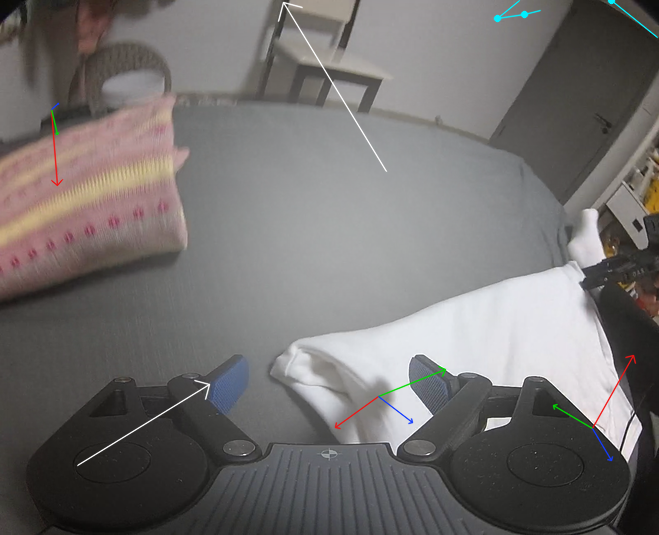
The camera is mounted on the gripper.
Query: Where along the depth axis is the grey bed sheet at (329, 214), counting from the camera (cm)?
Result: 27.9
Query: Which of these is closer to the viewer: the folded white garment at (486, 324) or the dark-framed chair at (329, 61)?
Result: folded white garment
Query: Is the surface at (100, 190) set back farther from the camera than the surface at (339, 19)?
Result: Nope.
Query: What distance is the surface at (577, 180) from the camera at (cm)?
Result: 169.7
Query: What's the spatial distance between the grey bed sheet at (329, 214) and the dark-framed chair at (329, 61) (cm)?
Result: 97.6
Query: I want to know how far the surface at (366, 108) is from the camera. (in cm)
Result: 112.6
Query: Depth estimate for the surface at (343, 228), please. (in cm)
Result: 27.4
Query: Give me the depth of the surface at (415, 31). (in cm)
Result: 122.1
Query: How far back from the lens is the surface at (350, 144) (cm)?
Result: 37.3
